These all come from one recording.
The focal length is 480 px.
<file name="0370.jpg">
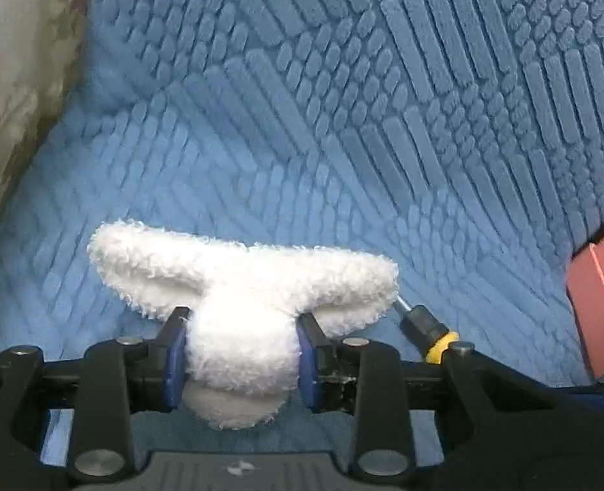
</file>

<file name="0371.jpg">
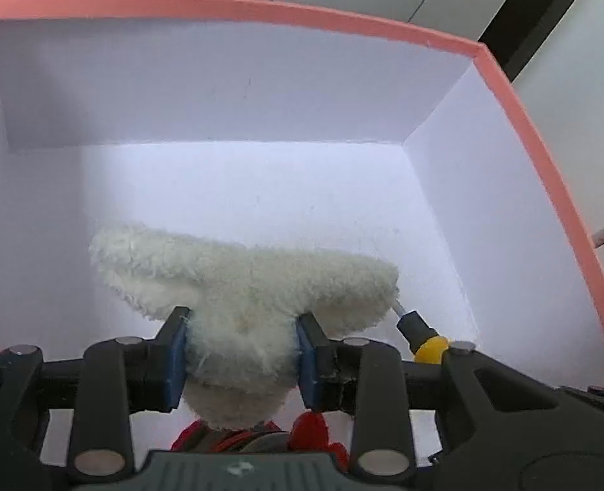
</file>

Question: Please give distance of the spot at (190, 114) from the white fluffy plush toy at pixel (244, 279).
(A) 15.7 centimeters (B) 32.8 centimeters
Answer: A

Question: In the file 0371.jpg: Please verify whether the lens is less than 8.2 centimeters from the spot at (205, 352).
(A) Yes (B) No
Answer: B

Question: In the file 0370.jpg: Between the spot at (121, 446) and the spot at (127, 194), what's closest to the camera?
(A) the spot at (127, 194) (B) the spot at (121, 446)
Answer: B

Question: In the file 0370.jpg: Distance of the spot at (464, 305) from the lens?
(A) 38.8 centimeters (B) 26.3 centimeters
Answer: B

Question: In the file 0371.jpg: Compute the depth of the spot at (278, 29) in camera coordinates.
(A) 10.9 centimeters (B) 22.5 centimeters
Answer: B

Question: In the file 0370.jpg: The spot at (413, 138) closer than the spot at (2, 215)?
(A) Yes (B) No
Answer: B

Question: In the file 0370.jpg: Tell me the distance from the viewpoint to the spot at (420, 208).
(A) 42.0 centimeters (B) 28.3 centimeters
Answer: B

